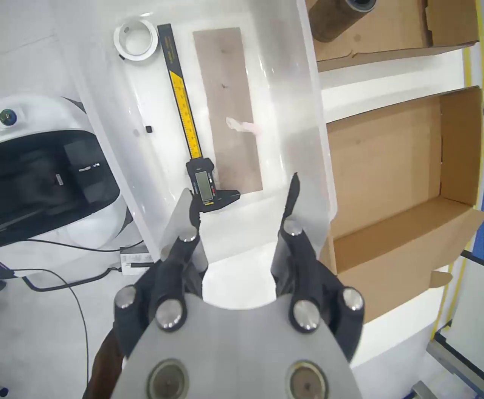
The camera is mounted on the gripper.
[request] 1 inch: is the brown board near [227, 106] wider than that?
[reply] yes
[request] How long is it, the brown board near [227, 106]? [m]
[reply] 0.210 metres
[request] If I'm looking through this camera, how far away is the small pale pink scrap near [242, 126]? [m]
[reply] 0.248 metres
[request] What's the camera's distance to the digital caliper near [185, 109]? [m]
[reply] 0.223 metres
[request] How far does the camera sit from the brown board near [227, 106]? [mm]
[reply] 238 millimetres
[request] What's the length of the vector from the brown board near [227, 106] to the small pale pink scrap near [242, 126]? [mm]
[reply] 31 millimetres
